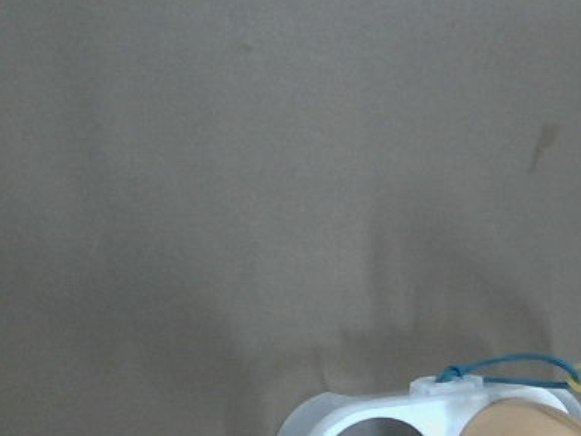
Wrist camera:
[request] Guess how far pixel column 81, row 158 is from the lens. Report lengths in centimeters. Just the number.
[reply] 22.3
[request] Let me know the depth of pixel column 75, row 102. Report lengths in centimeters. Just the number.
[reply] 22.4
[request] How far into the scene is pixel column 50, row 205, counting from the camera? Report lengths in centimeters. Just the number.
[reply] 21.9
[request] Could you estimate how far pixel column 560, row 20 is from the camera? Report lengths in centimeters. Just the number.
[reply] 27.7
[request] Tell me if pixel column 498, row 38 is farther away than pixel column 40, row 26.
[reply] Yes.
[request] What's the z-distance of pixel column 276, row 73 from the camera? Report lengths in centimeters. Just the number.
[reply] 24.3
